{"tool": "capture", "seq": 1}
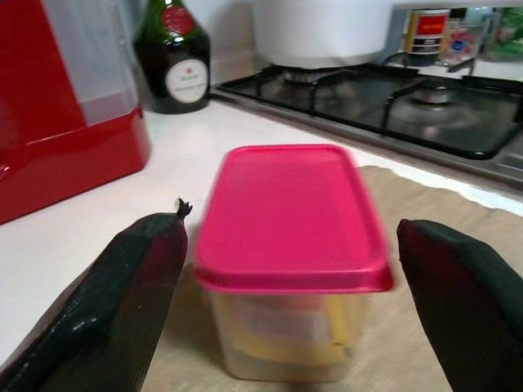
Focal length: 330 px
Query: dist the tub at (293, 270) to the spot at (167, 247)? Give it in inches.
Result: roughly 1.5 inches
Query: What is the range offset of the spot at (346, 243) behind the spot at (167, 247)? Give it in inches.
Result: Something like 1.0 inches.
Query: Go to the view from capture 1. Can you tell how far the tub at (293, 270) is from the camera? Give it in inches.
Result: Roughly 4.0 inches.
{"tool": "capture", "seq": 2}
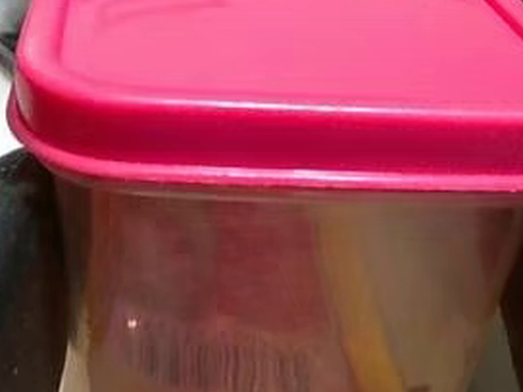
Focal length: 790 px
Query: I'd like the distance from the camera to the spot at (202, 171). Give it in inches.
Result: 2.8 inches or so.
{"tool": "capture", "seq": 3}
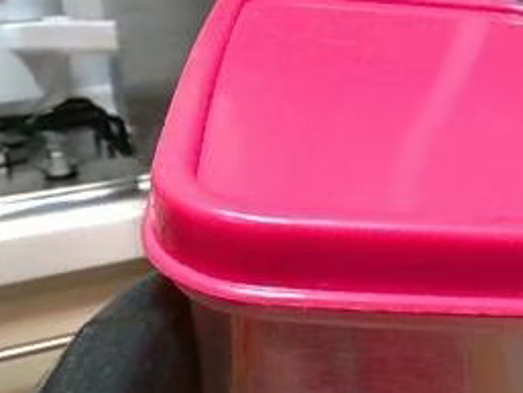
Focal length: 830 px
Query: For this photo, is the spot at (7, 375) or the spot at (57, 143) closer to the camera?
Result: The spot at (7, 375) is the nearer one.
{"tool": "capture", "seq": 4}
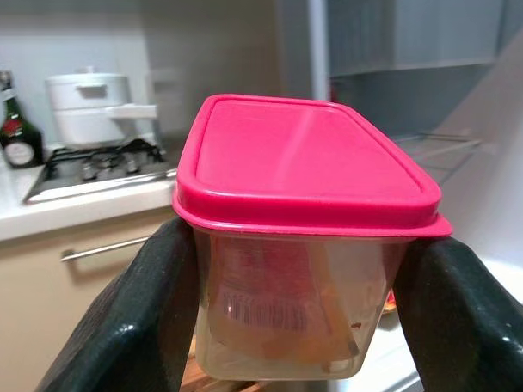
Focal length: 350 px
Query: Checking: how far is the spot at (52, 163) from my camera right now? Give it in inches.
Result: 33.6 inches, roughly.
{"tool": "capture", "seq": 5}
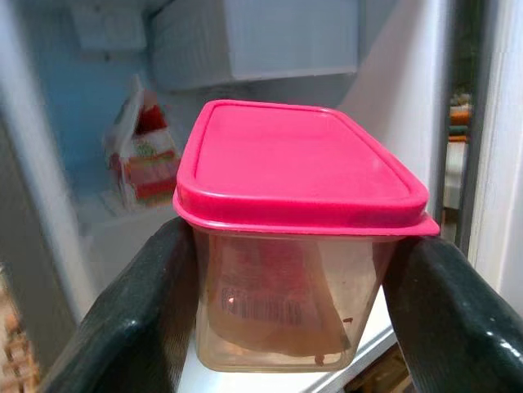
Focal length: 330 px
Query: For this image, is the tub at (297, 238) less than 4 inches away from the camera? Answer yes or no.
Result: Yes
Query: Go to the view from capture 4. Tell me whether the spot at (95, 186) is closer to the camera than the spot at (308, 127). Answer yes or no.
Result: No
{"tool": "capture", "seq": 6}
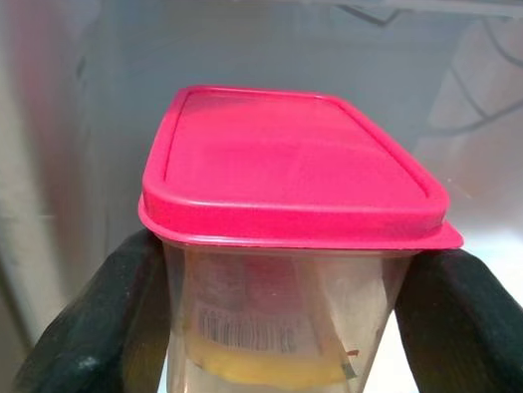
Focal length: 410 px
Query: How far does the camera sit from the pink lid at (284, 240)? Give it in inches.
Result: 3.1 inches from the camera.
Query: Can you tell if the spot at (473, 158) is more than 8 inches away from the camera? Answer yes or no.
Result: Yes
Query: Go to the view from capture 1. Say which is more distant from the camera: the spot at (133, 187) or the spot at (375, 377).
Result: The spot at (133, 187), it's more distant.
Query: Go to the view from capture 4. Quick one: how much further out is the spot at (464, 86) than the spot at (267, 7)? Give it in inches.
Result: It's 11.2 inches deeper.
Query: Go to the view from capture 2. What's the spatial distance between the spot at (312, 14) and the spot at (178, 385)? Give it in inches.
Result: Close to 2.0 inches.
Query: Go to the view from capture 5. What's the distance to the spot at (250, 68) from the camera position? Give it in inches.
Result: Roughly 12.4 inches from the viewpoint.
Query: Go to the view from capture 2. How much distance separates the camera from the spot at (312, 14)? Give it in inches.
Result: About 3.8 inches.
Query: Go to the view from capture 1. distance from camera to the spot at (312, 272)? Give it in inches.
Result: I'd say 4.0 inches.
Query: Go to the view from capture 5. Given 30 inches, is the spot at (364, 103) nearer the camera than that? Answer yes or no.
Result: Yes
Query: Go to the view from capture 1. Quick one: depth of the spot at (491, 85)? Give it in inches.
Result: The depth is 16.9 inches.
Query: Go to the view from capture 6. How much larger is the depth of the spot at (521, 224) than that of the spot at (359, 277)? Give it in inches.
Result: It's 10.9 inches farther away.
